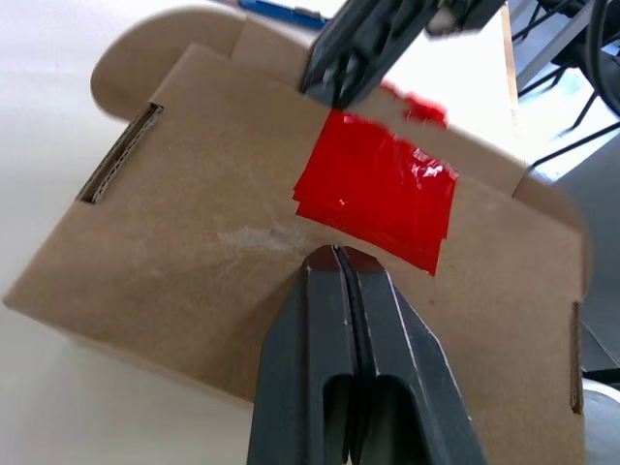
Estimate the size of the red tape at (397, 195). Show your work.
Physical size ~ 4.6 cm
Edge pixels: (311, 157), (448, 218)
Size in pixels = sqrt((448 - 311)**2 + (218 - 157)**2) = 150 px
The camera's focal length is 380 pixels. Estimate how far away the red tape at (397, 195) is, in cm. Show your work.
Depth = focal length * physical size / size in pixels = 380 * 4.6 / 150 = 11.7 cm
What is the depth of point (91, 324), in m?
0.08
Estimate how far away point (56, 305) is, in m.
0.08
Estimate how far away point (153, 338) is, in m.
0.09
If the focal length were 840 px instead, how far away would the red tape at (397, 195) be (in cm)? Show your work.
Depth = focal length * physical size / size in pixels = 840 * 4.6 / 150 = 25.8 cm
